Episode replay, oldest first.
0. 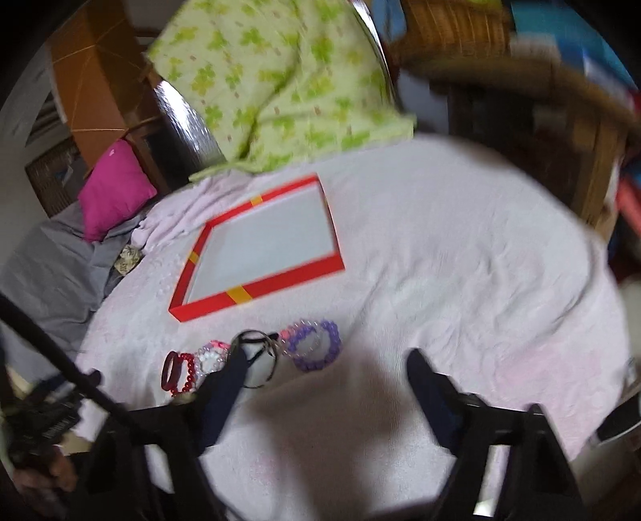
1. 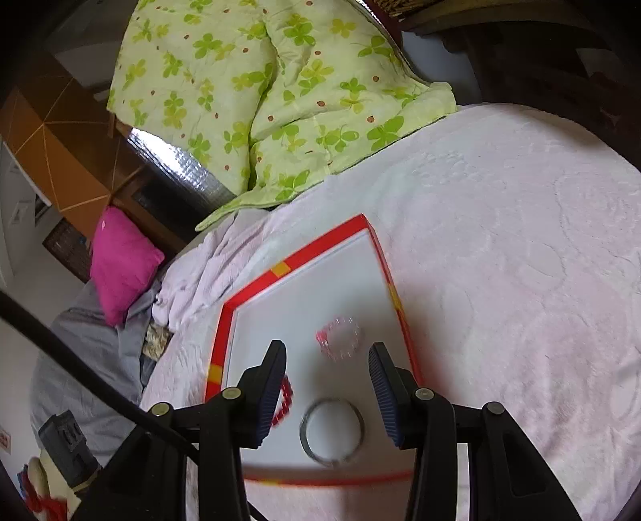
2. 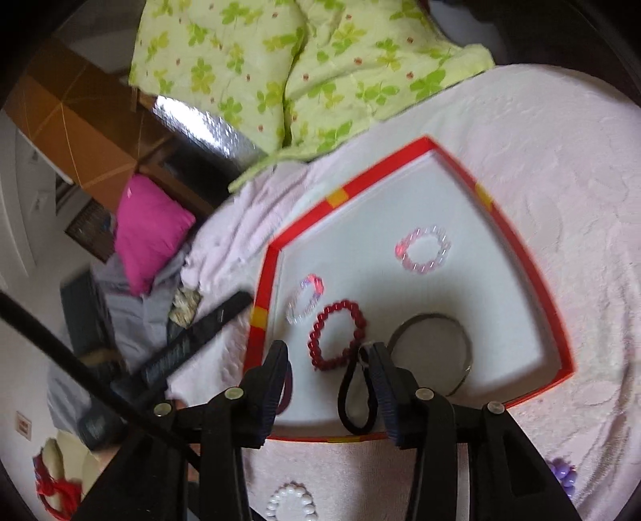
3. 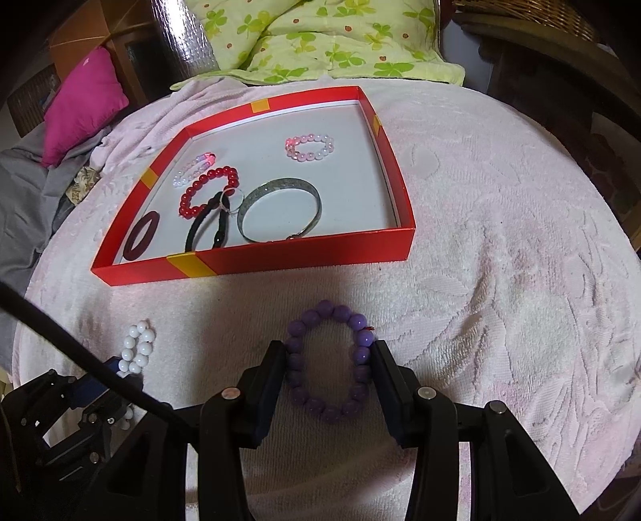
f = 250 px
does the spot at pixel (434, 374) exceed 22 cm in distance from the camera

no

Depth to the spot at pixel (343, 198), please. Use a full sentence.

The spot at pixel (343, 198) is at a depth of 17.4 cm.

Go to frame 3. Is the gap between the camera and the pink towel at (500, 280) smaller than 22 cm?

yes

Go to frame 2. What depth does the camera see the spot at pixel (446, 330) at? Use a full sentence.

Looking through the camera, the spot at pixel (446, 330) is about 14.8 cm away.

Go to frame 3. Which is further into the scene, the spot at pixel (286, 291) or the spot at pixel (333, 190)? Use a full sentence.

Between the spot at pixel (286, 291) and the spot at pixel (333, 190), the object deeper in the scene is the spot at pixel (333, 190).

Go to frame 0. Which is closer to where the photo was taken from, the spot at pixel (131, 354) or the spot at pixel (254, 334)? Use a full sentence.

Measured from the camera, the closer of the spot at pixel (131, 354) and the spot at pixel (254, 334) is the spot at pixel (254, 334).

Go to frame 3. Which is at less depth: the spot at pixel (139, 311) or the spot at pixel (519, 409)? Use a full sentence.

For the spot at pixel (139, 311) versus the spot at pixel (519, 409), closer to the camera is the spot at pixel (519, 409).

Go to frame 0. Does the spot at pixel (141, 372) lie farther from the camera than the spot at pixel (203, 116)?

no

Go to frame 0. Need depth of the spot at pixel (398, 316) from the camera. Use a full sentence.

Looking through the camera, the spot at pixel (398, 316) is about 23.2 cm away.

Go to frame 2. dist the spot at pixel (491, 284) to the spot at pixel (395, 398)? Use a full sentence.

The segment joining the spot at pixel (491, 284) and the spot at pixel (395, 398) has a length of 11.5 cm.

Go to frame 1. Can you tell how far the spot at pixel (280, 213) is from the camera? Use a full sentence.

As far as I can tell, the spot at pixel (280, 213) is 53.3 cm from the camera.

